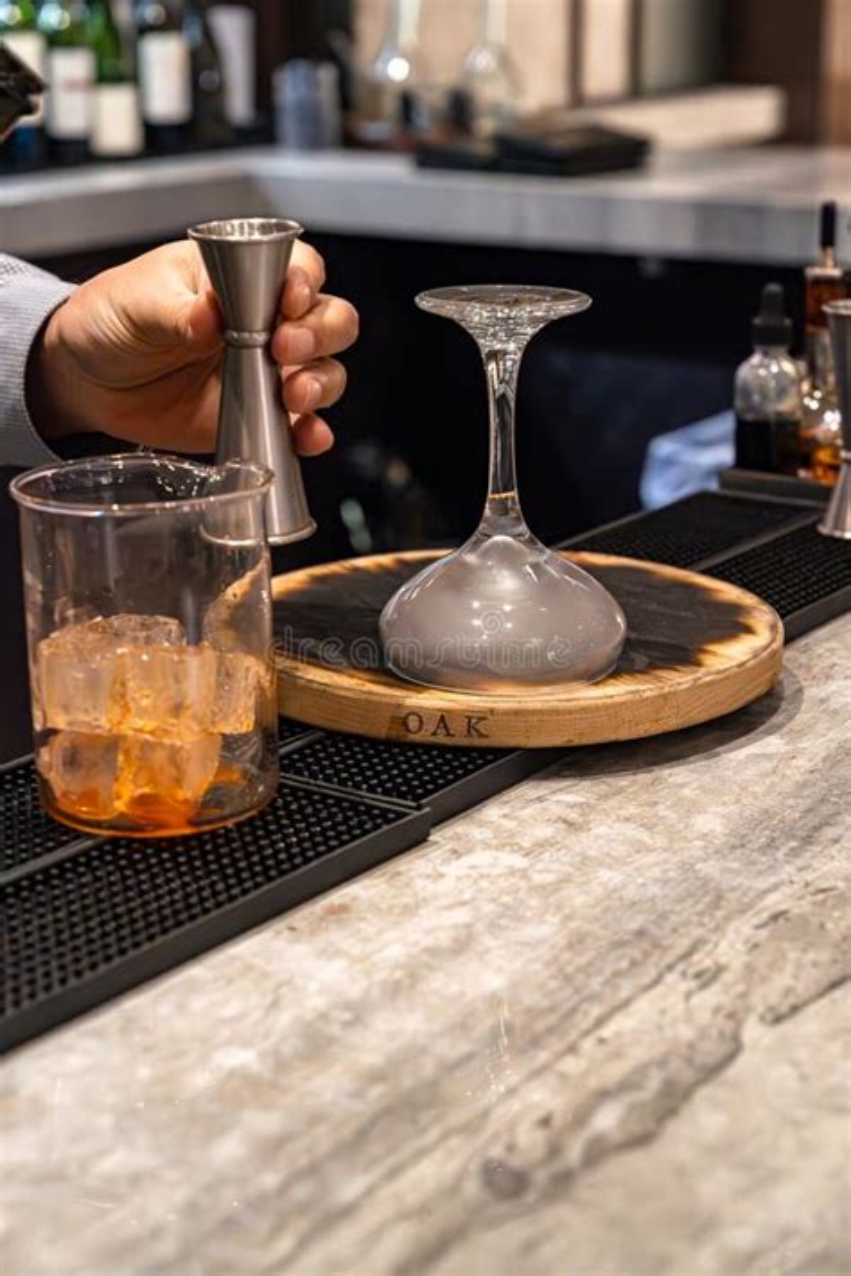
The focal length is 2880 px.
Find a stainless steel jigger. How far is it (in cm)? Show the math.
Location: (252, 361)
Edges: (237, 218), (277, 544)
Size in the image = √((277 − 237)² + (544 − 218)²) = 328 px
Physical size ≈ 12.4 cm
Distance from the camera = focal length × physical size / size in the image = 2880 × 12.4 / 328 = 108.9 cm
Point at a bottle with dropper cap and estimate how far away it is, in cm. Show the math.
Location: (769, 393)
Edges: (767, 471), (772, 284)
Size in the image = √((772 − 767)² + (471 − 284)²) = 187 px
Physical size ≈ 9.6 cm
Distance from the camera = focal length × physical size / size in the image = 2880 × 9.6 / 187 = 147.9 cm
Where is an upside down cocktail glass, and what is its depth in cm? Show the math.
Location: (503, 562)
Edges: (503, 286), (503, 691)
Size in the image = 691 − 286 = 405 px
Physical size ≈ 15.3 cm
Distance from the camera = focal length × physical size / size in the image = 2880 × 15.3 / 405 = 108.8 cm
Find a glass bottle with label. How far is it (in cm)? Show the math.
Location: (823, 363)
Edges: (819, 481), (826, 205)
Size in the image = √((826 − 819)² + (481 − 205)²) = 276 px
Physical size ≈ 14.1 cm
Distance from the camera = focal length × physical size / size in the image = 2880 × 14.1 / 276 = 147.1 cm
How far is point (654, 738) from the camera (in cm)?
110.1
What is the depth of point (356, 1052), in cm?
87.3
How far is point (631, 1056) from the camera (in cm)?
87.1
